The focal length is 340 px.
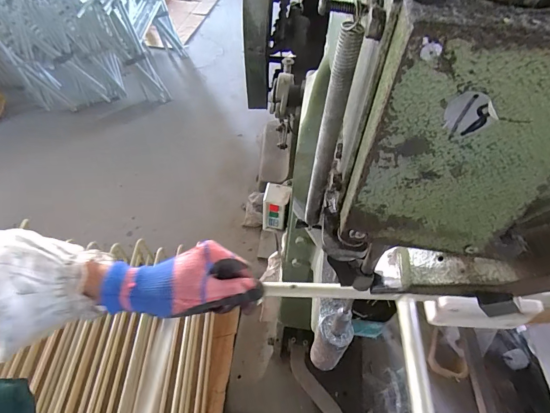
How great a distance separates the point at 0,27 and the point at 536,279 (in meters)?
2.90

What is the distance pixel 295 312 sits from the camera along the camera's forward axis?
1.11 metres

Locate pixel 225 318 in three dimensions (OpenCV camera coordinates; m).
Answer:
(-0.181, 0.413, 1.269)

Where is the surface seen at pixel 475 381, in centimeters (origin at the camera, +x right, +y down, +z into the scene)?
(69.4, 60.6, 119.3)

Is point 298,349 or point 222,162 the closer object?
point 298,349

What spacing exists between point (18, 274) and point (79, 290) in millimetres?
51

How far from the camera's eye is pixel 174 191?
2.03 meters

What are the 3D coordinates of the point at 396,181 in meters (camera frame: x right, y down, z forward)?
(0.056, -0.012, 0.159)

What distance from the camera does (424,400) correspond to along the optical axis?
0.27m

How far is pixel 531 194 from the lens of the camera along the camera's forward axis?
154mm

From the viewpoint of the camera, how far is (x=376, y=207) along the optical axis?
17.5 cm

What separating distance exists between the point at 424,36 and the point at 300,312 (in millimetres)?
1078

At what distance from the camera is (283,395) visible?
1124 millimetres

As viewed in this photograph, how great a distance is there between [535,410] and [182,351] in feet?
4.00

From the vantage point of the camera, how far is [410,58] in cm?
11.6

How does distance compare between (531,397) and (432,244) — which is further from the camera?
(531,397)

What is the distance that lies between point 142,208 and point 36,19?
134.3 centimetres

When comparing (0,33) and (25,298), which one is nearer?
(25,298)

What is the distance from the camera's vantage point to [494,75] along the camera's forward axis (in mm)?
116

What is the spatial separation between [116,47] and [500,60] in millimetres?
2479

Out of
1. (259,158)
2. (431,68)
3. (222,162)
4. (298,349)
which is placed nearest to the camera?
(431,68)

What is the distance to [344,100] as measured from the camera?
0.561 feet

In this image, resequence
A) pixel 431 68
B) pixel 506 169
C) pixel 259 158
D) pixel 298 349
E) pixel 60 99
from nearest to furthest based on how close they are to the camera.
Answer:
1. pixel 431 68
2. pixel 506 169
3. pixel 298 349
4. pixel 259 158
5. pixel 60 99
